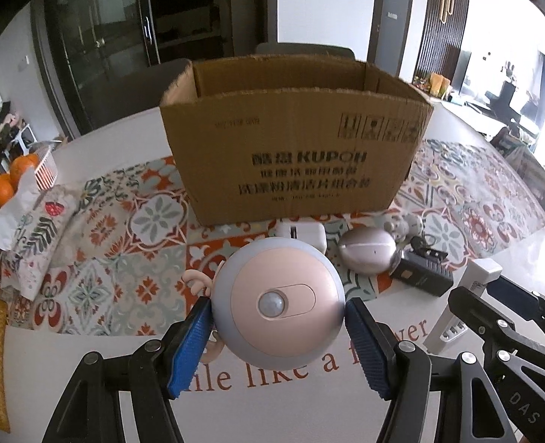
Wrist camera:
Depth to point <191, 313>, please.
[A] 96 mm
[B] 317 mm
[C] 143 mm
[D] 213 mm
=> [A] 96 mm
Which of point <250, 281> and point <309, 71> is at the greater distance from the camera?
[A] point <250, 281>
[B] point <309, 71>
=> [B] point <309, 71>
Give me the direct distance from point <336, 405> to point <177, 319>.
[A] 87 mm
[B] 165 mm
=> [B] 165 mm
Estimate how far from the lens point <236, 403> is.
[A] 147 mm
[B] 270 mm
[C] 496 mm
=> [A] 147 mm
What distance is point <409, 152> from the camera at?
[A] 337 mm
[B] 192 mm
[C] 590 mm
=> [B] 192 mm
What distance separates point <177, 319> from the camera?
[A] 119 mm
[B] 195 mm
=> [B] 195 mm
What depth would a depth sensor at the camera report for point <336, 405>?
[A] 143 mm
[B] 71 mm
[C] 101 mm
[D] 203 mm
=> [A] 143 mm
